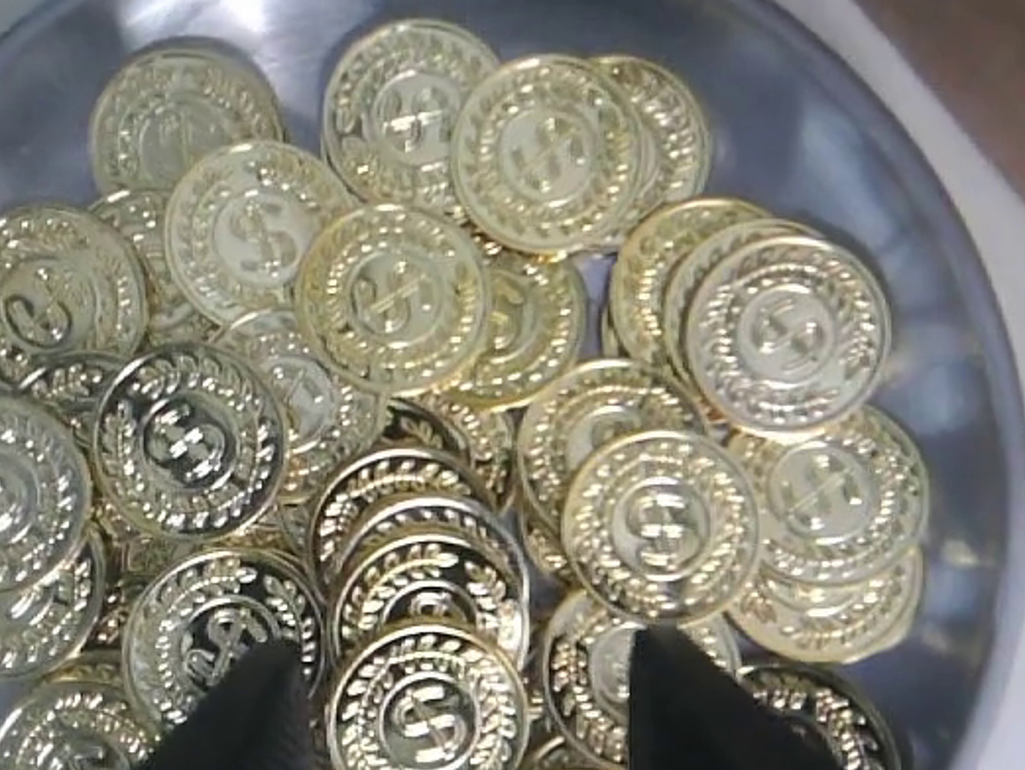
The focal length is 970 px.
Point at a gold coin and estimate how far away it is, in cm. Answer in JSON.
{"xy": [547, 132], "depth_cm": 16.8}
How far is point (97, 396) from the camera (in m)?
0.17
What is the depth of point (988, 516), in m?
0.16
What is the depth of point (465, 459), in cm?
16.7
